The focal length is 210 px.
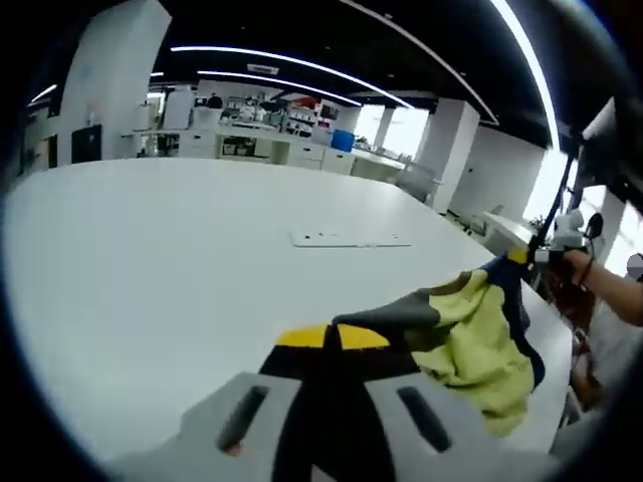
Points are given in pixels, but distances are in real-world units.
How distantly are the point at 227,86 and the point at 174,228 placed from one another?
6362 millimetres

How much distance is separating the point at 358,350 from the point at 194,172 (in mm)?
708

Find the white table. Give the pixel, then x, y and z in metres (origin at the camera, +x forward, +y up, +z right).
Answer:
(152,261), at (0.218, -0.034, -0.250)

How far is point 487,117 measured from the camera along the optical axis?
3.245 meters

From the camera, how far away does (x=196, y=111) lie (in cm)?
147.7

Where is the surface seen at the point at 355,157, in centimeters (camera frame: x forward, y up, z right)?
(260.9, 104.2, 32.6)

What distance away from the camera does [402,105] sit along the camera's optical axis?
192.77 inches

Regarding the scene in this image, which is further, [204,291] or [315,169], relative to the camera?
[315,169]

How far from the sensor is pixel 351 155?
7.800 ft

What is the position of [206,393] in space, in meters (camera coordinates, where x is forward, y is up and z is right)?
(0.120, -0.132, -0.105)

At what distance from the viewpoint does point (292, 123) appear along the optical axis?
495.9 centimetres

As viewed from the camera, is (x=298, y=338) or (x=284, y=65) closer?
(x=298, y=338)

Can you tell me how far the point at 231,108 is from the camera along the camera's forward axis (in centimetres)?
423.8

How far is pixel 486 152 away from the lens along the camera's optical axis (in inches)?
138.33

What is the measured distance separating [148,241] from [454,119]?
4.692 metres

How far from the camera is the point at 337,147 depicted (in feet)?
8.059

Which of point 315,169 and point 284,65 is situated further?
point 284,65

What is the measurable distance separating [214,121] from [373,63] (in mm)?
3681
